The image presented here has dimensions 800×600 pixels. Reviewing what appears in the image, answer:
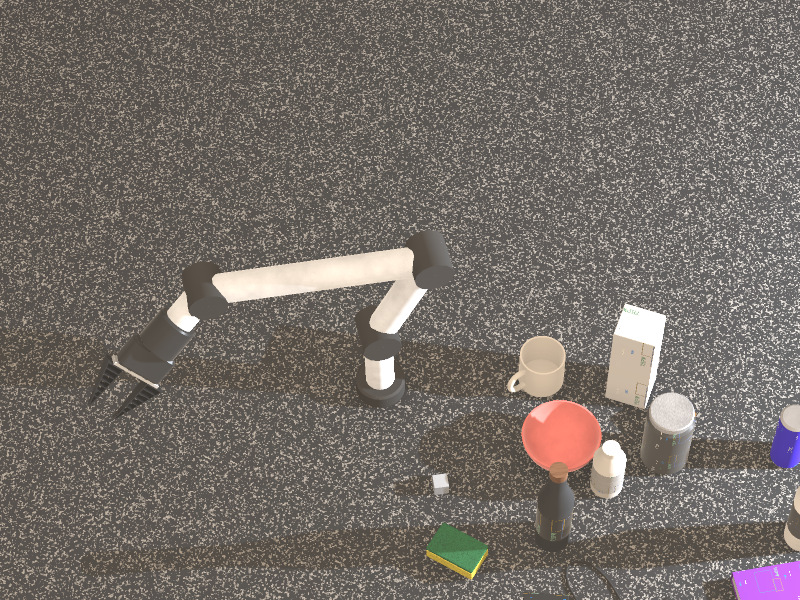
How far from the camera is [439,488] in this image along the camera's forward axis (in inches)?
134.59

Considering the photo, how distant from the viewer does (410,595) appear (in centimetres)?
333.2

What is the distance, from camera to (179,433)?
3.513 metres

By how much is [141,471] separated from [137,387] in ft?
0.533

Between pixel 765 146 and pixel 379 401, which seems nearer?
pixel 379 401

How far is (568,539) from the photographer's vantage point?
336.5 cm

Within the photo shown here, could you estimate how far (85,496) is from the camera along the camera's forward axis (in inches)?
135.68

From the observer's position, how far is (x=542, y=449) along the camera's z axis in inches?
136.89

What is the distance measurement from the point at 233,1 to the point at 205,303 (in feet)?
3.239

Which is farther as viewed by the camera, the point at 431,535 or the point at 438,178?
the point at 438,178

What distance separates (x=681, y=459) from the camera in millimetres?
3414

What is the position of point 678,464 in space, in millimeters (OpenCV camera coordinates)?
(477, 282, 3424)

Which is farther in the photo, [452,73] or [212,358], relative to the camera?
[452,73]

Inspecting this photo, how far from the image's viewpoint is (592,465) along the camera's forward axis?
3387mm

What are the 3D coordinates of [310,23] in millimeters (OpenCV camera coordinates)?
(-181, -559, 4041)

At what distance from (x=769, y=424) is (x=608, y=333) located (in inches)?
13.08

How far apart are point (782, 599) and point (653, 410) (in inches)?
14.73

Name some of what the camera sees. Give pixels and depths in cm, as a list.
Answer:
- bottle (608, 470): 335.2 cm
- can (787, 438): 336.9 cm
